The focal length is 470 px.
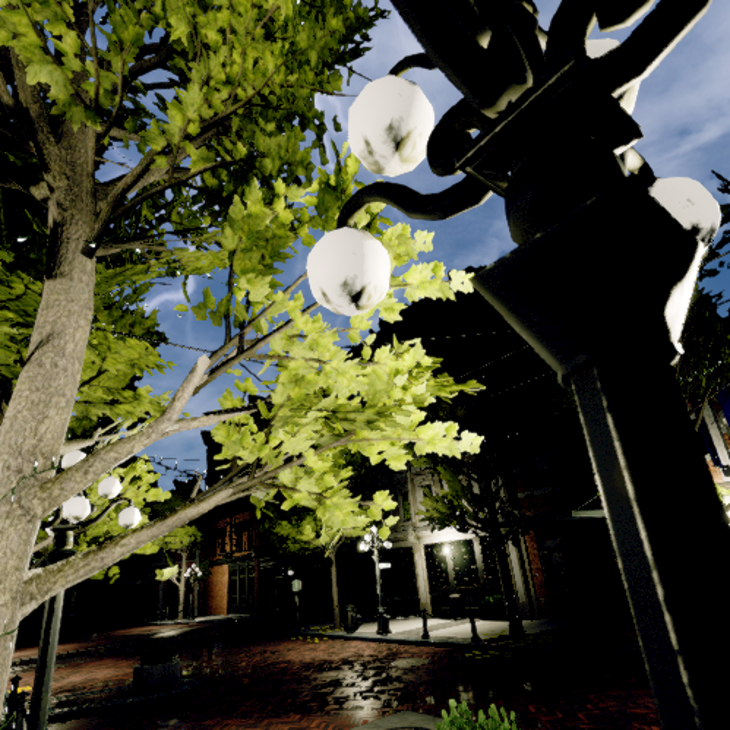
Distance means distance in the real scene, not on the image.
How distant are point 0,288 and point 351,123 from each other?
3.61 meters

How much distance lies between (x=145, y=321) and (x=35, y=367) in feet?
22.0

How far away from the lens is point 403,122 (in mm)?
1240

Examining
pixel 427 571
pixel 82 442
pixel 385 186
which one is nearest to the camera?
pixel 385 186

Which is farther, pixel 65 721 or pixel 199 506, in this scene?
pixel 65 721

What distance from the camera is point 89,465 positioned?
227 cm

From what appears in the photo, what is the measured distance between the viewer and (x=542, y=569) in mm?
16504

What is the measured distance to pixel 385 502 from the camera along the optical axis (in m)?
2.79

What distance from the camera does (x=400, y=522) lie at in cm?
2259

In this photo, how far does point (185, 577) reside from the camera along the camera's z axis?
35350mm

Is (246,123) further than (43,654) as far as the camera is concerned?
No

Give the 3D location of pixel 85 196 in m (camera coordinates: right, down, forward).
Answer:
(-1.79, -1.07, 3.06)

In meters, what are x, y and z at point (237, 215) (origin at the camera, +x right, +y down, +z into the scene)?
(-0.61, -0.70, 2.26)

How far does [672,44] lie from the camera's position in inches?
30.2

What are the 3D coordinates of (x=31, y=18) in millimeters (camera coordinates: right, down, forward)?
(-1605, -1663, 2323)

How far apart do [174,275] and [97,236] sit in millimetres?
1857

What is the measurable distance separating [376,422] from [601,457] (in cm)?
199

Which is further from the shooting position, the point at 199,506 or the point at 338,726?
the point at 338,726

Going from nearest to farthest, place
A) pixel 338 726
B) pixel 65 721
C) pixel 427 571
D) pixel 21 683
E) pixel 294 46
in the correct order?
pixel 294 46
pixel 338 726
pixel 65 721
pixel 21 683
pixel 427 571

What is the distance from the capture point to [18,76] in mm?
2618

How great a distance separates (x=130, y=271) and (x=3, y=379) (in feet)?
5.67

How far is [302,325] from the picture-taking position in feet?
8.32

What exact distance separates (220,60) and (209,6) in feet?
0.89
